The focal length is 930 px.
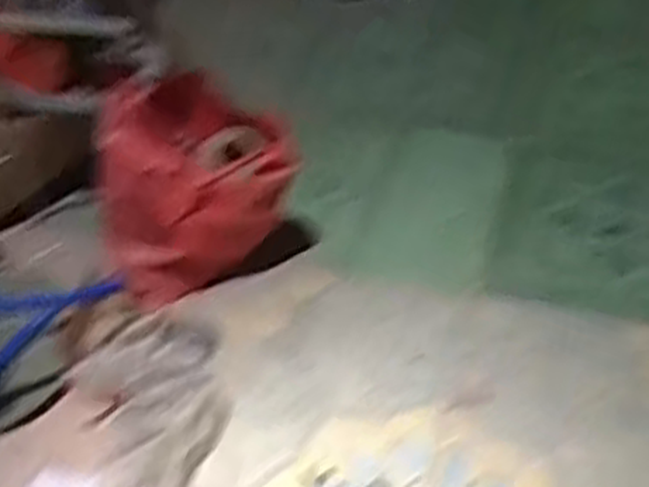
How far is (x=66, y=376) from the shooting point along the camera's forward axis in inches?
47.66

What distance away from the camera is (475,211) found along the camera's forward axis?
144.0cm

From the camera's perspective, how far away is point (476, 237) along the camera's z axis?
1.454 meters

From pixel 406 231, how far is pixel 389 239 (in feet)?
0.099

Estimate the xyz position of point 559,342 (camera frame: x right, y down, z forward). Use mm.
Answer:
(306, 129, 1199)

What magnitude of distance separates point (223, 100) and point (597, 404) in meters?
0.618

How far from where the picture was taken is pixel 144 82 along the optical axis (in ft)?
4.134

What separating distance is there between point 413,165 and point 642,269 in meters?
0.382

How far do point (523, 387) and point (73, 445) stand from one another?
0.569m

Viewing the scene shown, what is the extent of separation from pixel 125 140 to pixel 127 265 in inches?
8.64

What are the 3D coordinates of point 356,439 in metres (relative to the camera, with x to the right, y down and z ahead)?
(0.041, 0.250, 1.178)

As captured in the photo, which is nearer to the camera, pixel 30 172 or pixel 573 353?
pixel 573 353

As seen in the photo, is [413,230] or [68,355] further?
[413,230]

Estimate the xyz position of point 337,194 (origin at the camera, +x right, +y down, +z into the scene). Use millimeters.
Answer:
(20, -77, 1469)

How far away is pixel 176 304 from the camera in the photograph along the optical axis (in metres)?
1.385

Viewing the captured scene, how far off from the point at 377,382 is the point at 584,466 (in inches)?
11.25

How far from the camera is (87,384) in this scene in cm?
119.9

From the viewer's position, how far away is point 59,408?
1201mm

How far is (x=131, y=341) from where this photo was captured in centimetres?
127.6

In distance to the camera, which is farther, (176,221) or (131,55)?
(131,55)

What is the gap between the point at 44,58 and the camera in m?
1.400
